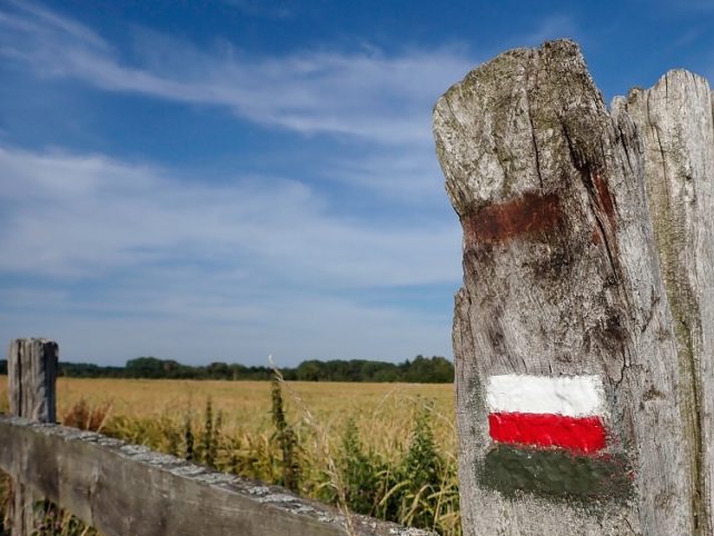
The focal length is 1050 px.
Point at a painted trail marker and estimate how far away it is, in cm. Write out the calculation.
Position in the image: (552, 439)
Edges: (486, 400), (631, 486)
Size in pixels = √((631 − 486)² + (486 − 400)²) = 169 px
Physical size ≈ 12.6 cm
Distance = focal length × physical size ÷ size in pixels = 1050 × 12.6 ÷ 169 = 78.3 cm
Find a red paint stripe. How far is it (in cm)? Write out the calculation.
Position in the image: (548, 430)
Edges: (489, 425), (604, 436)
Size in pixels = √((604 − 489)² + (436 − 425)²) = 116 px
Physical size ≈ 8.7 cm
Distance = focal length × physical size ÷ size in pixels = 1050 × 8.7 ÷ 116 = 78.8 cm
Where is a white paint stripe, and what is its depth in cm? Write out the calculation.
Position in the image: (546, 395)
Edges: (486, 393), (604, 396)
Size in pixels = √((604 − 486)² + (396 − 393)²) = 118 px
Physical size ≈ 8.8 cm
Distance = focal length × physical size ÷ size in pixels = 1050 × 8.8 ÷ 118 = 78.3 cm
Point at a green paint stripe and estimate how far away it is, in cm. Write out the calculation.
Position in the image: (555, 474)
Edges: (478, 468), (631, 480)
Size in pixels = √((631 − 478)² + (480 − 468)²) = 153 px
Physical size ≈ 11.5 cm
Distance = focal length × physical size ÷ size in pixels = 1050 × 11.5 ÷ 153 = 78.9 cm
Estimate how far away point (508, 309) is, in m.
0.794
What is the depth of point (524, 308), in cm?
78.4
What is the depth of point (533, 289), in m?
0.777
